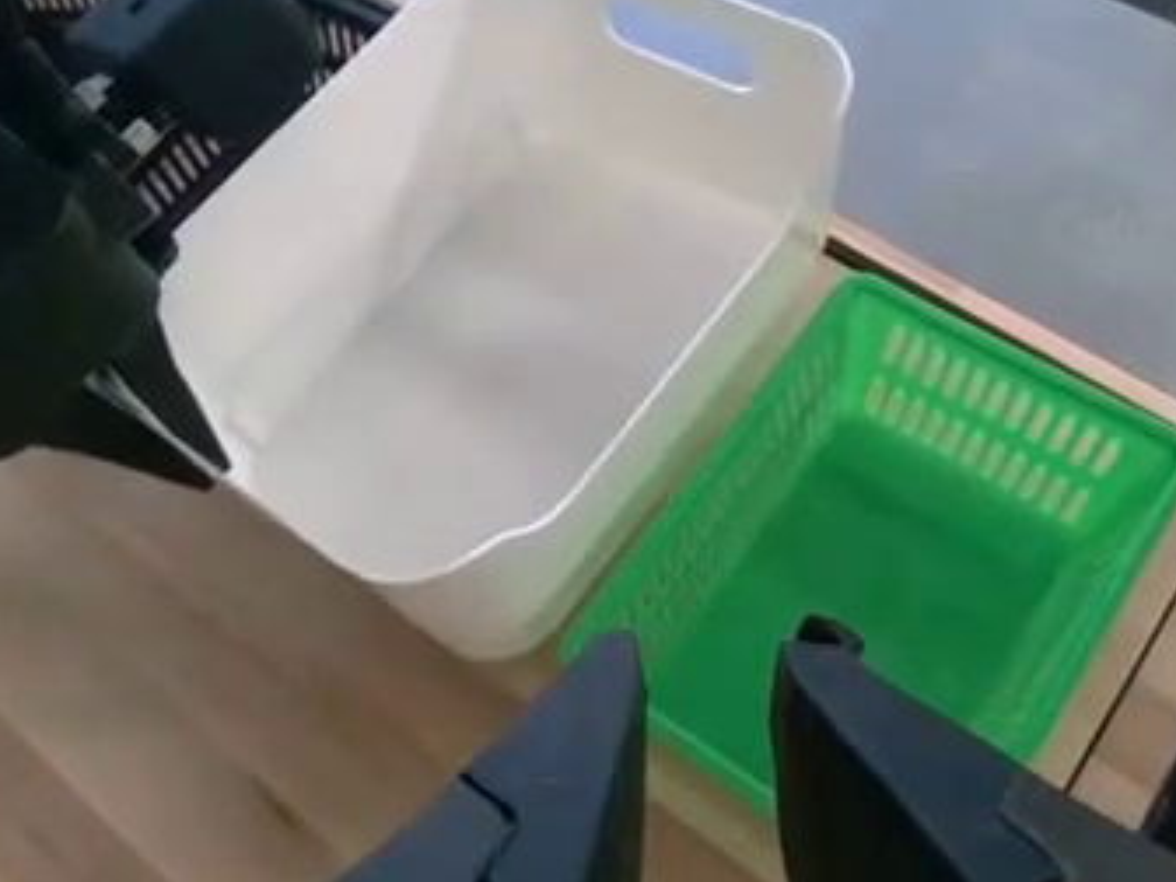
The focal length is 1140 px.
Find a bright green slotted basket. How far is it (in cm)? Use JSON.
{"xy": [936, 533], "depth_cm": 39.2}
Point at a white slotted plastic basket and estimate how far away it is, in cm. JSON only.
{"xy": [519, 309], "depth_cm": 44.2}
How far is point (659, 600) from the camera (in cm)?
36.3
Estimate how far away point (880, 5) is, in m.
1.728
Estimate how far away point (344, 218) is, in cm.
43.4
